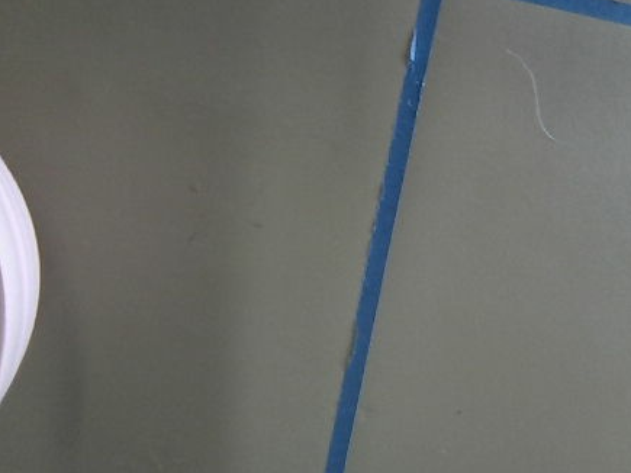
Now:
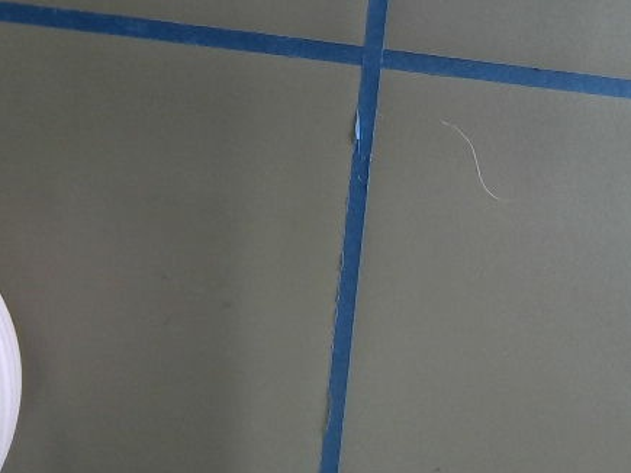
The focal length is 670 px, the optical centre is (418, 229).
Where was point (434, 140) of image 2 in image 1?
[494, 69]
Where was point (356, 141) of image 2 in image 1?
[410, 62]
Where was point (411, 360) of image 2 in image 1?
[444, 300]
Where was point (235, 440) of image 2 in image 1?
[256, 364]
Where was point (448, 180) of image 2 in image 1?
[504, 115]
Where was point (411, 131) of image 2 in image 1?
[470, 57]
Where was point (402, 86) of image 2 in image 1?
[466, 6]
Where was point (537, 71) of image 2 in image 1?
[614, 4]
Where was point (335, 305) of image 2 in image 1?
[371, 236]
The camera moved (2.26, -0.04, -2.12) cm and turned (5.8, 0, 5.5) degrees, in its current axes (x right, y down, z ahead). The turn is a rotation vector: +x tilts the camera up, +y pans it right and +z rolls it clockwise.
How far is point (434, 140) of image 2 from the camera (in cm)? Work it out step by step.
Match in image 1: (494, 69)
Lens distortion: small
Without the rotation = (494, 69) rotated by (-5.8, 0, -5.5) degrees = (480, 133)
Disparity in x = 480 - 434 = 46 px
Pixels from centre = 480 - 418 = 62 px
Depth = (focal length * move right - pixels from centre * move ahead) / disparity = (670 * 2.26 - 62 * (-2.12)) / 46 = (1514.2 - (-131.44)) / 46 = 1645.64 / 46 = 35.8 cm
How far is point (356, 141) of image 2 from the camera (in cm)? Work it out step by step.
Match in image 1: (410, 62)
Lens distortion: small
Without the rotation = (410, 62) rotated by (-5.8, 0, -5.5) degrees = (398, 134)
Disparity in x = 398 - 356 = 42 px
Pixels from centre = 398 - 418 = -20 px
Depth = (focal length * move right - pixels from centre * move ahead) / disparity = (670 * 2.26 - (-20) * (-2.12)) / 42 = (1514.2 - 42.4) / 42 = 1471.8 / 42 = 35.0 cm
